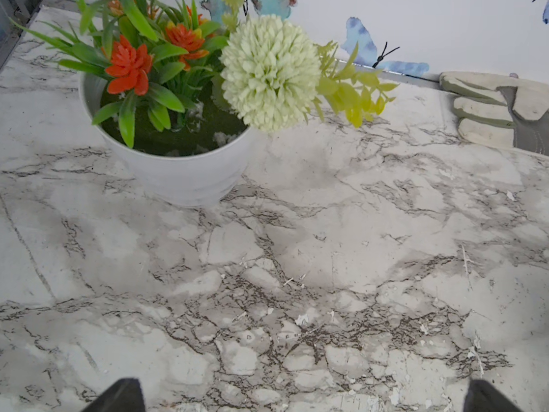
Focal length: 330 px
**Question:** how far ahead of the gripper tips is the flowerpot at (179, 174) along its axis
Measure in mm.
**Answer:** 157 mm

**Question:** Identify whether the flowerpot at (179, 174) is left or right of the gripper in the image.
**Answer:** Left

